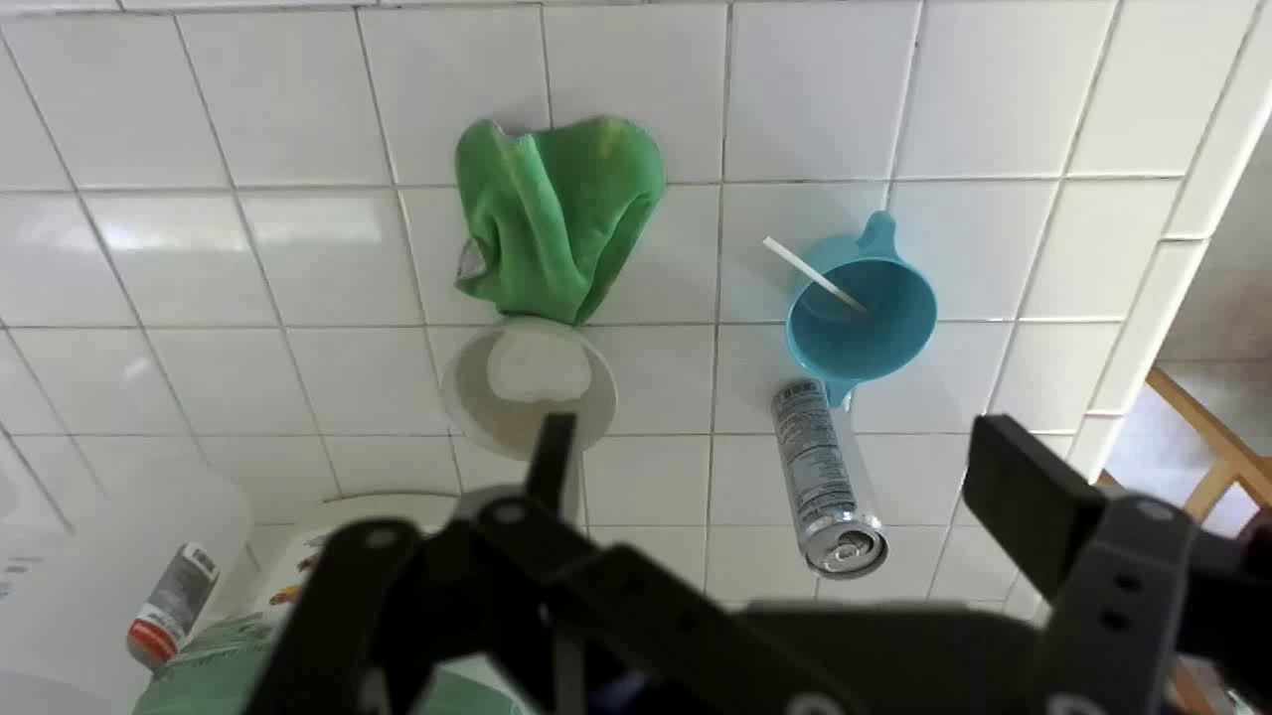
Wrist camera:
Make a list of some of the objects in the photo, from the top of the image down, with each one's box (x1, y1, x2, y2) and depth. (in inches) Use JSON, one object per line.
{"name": "green cloth", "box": [455, 117, 666, 325], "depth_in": 18.9}
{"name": "blue plastic cup", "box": [785, 212, 937, 407], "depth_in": 20.4}
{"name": "white bowl", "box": [442, 317, 617, 461], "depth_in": 22.5}
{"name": "silver can", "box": [771, 379, 888, 579], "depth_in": 18.4}

